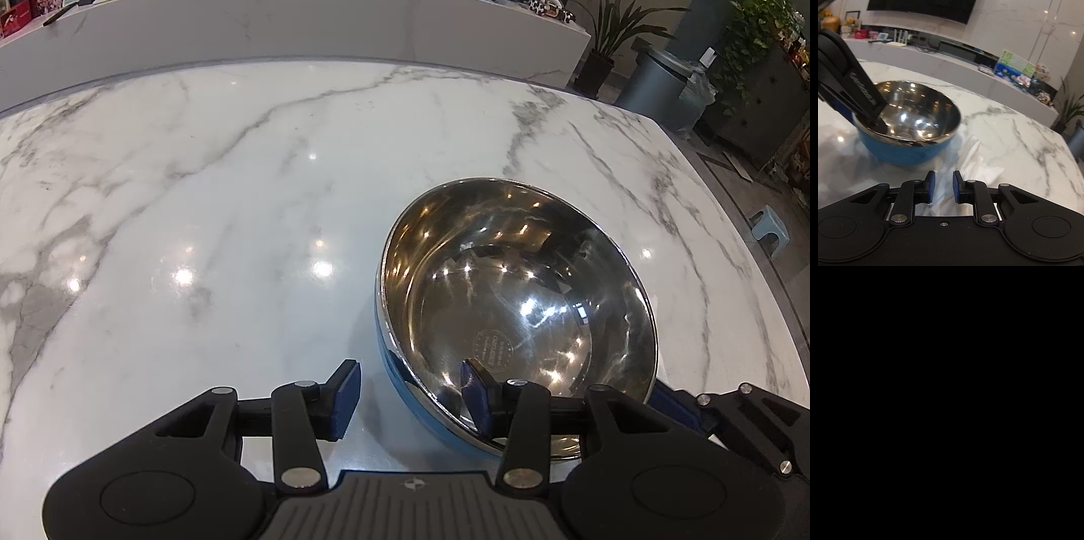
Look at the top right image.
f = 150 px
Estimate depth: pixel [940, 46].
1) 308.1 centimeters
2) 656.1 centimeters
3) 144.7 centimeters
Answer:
3)
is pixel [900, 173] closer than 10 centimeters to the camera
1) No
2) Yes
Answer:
1)
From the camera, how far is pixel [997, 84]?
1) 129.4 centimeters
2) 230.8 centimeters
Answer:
1)
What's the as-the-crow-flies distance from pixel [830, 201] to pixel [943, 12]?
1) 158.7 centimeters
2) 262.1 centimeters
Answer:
1)
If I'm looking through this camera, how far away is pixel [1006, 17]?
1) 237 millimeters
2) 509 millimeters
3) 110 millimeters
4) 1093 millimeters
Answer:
4)
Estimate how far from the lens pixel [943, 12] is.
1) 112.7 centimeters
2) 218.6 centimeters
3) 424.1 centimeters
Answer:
1)
